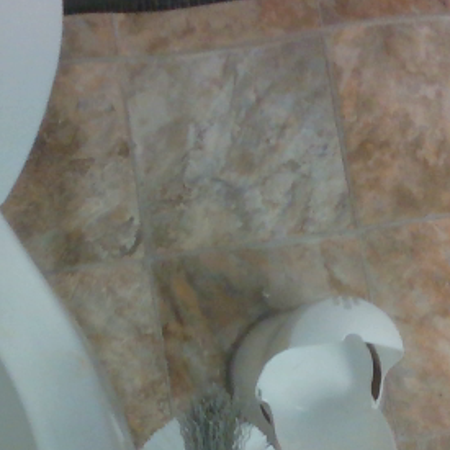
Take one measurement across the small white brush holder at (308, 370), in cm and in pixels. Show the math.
True size ≈ 12.8 cm
Edge pixels: (236, 396), (380, 404)
Size in the image = √((380 − 236)² + (404 − 396)²) = 144 px
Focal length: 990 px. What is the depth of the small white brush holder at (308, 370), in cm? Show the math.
Distance from the camera = focal length × true size / size in the image = 990 × 12.8 / 144 = 88.0 cm
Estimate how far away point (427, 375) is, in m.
0.911
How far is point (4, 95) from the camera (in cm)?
41.4
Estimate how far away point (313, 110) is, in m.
0.963
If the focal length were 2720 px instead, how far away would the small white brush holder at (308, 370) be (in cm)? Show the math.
Distance from the camera = focal length × true size / size in the image = 2720 × 12.8 / 144 = 241.8 cm
